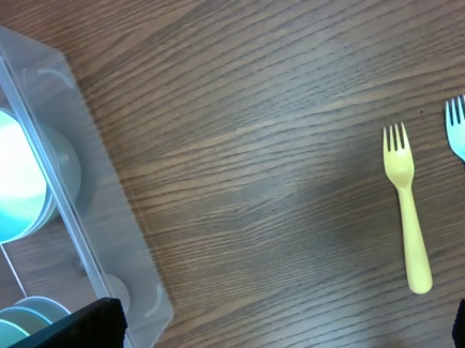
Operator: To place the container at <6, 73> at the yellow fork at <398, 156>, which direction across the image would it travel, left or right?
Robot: Right
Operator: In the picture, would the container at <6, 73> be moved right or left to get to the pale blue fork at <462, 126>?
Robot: Right
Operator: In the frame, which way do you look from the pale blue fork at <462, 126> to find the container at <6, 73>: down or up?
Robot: Up
